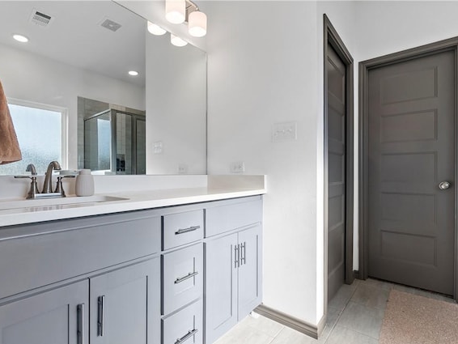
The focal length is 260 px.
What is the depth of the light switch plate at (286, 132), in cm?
170.2
